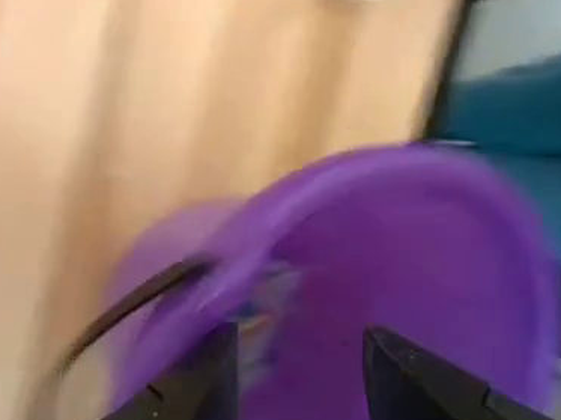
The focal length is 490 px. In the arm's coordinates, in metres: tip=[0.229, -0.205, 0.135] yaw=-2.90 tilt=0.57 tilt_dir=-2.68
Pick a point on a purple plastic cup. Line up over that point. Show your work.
Purple plastic cup: pixel (406, 246)
Going straight down, the gripper lands at: (121, 243)
Error right in the picture ≈ 0.073 m
Error up in the picture ≈ 0.009 m
Picture right, in the arm's axes = (cos(yaw), sin(yaw)) = (cos(-2.90), sin(-2.90)) = (-0.971, -0.239)
Picture up, in the arm's axes = (-sin(yaw), cos(yaw)) = (0.239, -0.971)
Move = error right · picture right + error up · picture up = 0.073 · (-0.971, -0.239) + 0.009 · (0.239, -0.971) = (-0.069, -0.026) m
New position = tip + move = (0.229, -0.205) + (-0.069, -0.026) = (0.160, -0.231) m
Length of the move = √((-0.069)² + (-0.026)²) = 0.074 m
Already lined up (within 0.02 m)? 0.074 ≥ 0.02, so no
